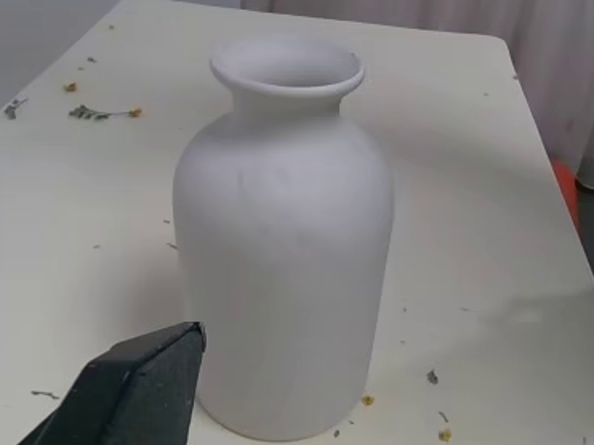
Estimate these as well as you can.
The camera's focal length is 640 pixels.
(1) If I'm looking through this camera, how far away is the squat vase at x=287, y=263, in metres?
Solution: 0.192 m.
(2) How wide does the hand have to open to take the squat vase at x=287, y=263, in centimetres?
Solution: 7.0 cm.
